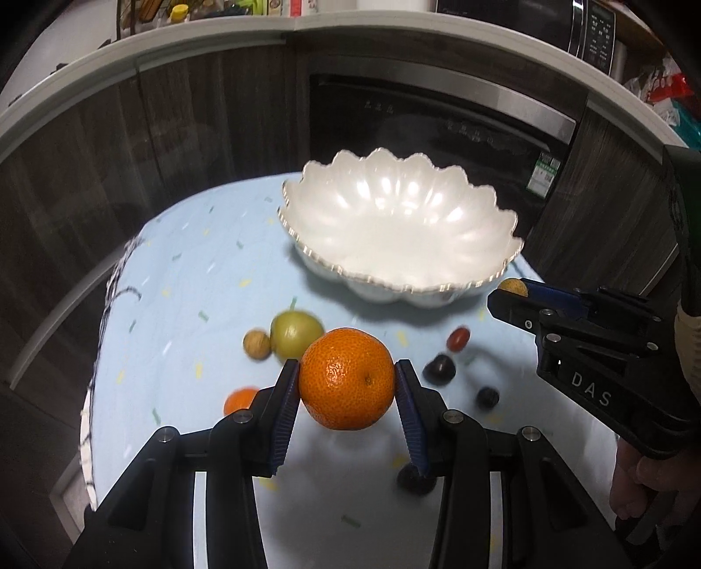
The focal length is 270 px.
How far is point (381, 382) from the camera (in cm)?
10.3
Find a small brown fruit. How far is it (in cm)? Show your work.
Pixel: (257, 345)
Endpoints: (255, 328), (257, 360)
Span in pixels = √((257 - 255)² + (360 - 328)²) = 32 px
Real span ≈ 2.8 cm
Distance from the camera = focal length · real span / span in pixels = 270 · 2.8 / 32 = 23.6 cm
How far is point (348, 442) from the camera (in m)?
0.19
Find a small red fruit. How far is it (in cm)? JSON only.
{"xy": [458, 339], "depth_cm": 23.2}
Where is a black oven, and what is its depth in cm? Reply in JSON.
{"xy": [438, 118], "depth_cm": 41.2}
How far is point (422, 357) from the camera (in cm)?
23.4
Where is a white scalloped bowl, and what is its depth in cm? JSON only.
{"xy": [307, 210], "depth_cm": 31.7}
